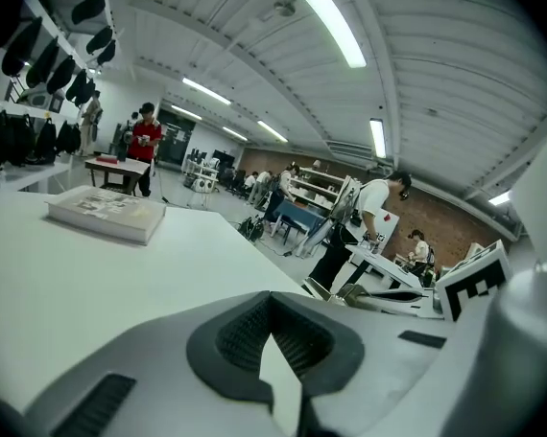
The 3D distance between point (328, 130) and point (321, 158) comes to 1.08 metres.
The camera sees point (321, 158) at a depth of 4.43 metres.
The distance between the lens and point (246, 171) is 5.35 metres.
The distance between the lens and point (166, 265) is 0.22 metres.
Relative to the camera, point (328, 130) sits at a depth of 3.42 metres.
Checking point (309, 253) against point (235, 276), the farther from the camera turns out to be point (309, 253).
Relative to the camera, point (147, 231) sits at a depth of 0.23 metres.
Taking depth into account, point (166, 265) and point (235, 276) are 0.13 metres apart.
